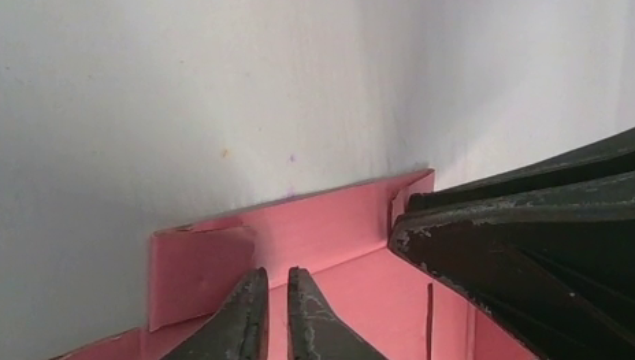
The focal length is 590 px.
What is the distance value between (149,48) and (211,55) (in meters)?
0.016

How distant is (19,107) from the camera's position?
0.321 feet

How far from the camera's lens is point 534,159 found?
11.37 inches

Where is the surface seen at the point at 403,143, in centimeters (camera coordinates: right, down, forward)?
(2.8, -1.2, 19.5)

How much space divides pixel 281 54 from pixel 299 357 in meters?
0.081

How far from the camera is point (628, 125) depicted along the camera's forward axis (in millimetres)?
414

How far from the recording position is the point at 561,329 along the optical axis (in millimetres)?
166

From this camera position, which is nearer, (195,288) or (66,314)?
(66,314)

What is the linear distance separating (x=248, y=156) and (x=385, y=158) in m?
0.060

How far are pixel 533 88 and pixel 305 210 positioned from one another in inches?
6.13

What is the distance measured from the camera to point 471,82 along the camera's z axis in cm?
22.4

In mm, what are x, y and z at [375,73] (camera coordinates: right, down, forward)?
(17, -31, 176)

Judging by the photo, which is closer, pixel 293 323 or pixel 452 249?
pixel 293 323

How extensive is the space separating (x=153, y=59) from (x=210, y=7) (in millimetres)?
18

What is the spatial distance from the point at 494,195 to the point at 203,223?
0.089 m

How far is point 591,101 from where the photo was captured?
341 mm

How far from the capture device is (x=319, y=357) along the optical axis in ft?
0.280

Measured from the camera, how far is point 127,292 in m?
0.121

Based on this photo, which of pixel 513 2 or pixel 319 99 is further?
pixel 513 2

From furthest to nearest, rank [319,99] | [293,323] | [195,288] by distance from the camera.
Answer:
[319,99] > [195,288] > [293,323]

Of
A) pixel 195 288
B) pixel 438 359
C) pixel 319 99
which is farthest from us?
pixel 438 359

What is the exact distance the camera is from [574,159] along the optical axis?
169mm

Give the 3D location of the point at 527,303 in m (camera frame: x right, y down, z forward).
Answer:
(0.059, 0.035, 0.169)
